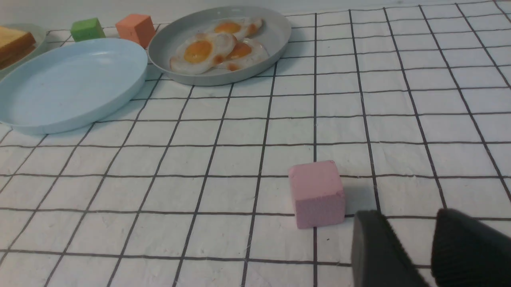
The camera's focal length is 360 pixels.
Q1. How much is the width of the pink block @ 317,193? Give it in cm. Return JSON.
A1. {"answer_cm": 4}

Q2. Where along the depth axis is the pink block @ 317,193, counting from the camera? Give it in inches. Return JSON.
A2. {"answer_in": 10}

